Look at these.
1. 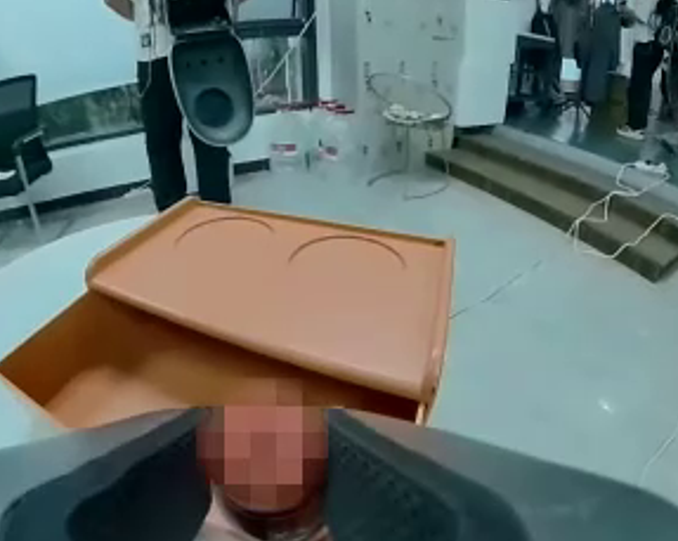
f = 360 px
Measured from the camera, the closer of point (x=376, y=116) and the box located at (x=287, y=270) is the box located at (x=287, y=270).
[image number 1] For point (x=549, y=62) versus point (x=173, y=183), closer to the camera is point (x=173, y=183).
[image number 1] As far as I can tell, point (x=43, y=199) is 2.07 m from the camera.
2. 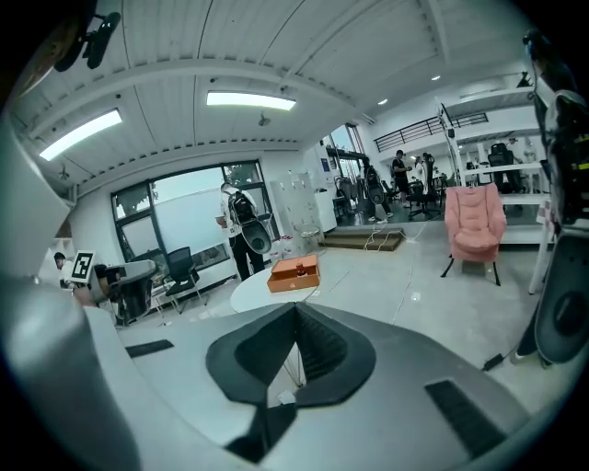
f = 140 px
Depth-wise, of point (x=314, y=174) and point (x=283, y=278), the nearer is point (x=283, y=278).
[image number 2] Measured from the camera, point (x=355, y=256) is 2.36 m away.
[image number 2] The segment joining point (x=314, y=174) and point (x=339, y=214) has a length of 1.60 m.
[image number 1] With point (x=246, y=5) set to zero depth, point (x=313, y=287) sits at -2.06 m.
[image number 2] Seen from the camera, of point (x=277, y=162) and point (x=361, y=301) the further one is point (x=277, y=162).
